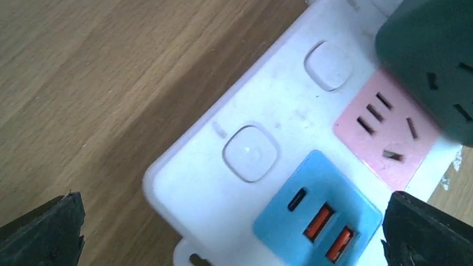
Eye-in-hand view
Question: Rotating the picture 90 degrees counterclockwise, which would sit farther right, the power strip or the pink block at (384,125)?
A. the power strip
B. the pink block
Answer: A.

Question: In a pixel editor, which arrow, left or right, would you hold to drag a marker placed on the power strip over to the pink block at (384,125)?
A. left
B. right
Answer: B.

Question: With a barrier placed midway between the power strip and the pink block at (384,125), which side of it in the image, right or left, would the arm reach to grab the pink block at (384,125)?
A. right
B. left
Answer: A.

